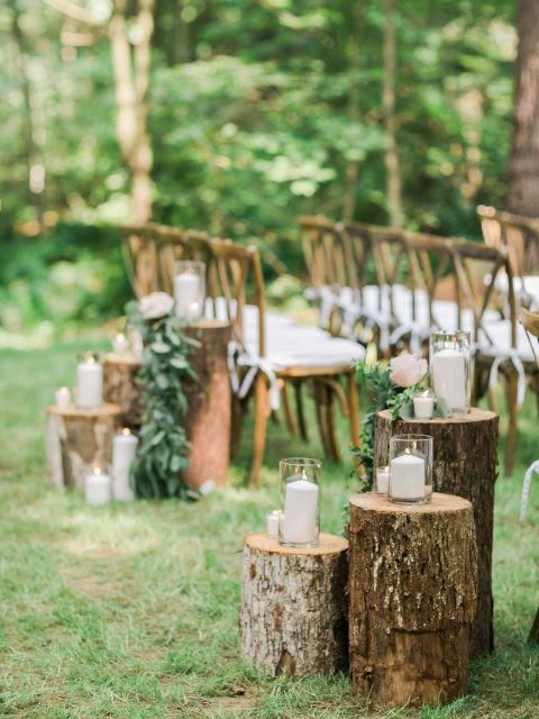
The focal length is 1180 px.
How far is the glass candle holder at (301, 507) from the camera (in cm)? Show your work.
Edge pixels: (300, 457), (299, 547)
Real size: about 21.2 cm
Apparent size = sqrt((300 - 299)^2 + (547 - 457)^2) = 90 px
Depth = focal length * real size / apparent size = 1180 * 21.2 / 90 = 278.0 cm
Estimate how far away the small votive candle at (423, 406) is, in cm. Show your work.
Edge pixels: (426, 390), (425, 419)
Real size: about 7.1 cm
Apparent size = sqrt((426 - 425)^2 + (419 - 390)^2) = 29 px
Depth = focal length * real size / apparent size = 1180 * 7.1 / 29 = 288.9 cm
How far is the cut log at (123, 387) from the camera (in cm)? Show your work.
Edge pixels: (121, 355), (122, 426)
Real size: about 28.9 cm
Apparent size = sqrt((122 - 121)^2 + (426 - 355)^2) = 71 px
Depth = focal length * real size / apparent size = 1180 * 28.9 / 71 = 480.3 cm
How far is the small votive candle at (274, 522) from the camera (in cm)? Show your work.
Edge pixels: (273, 510), (273, 539)
Real size: about 7.0 cm
Apparent size = 539 - 510 = 29 px
Depth = focal length * real size / apparent size = 1180 * 7.0 / 29 = 284.8 cm
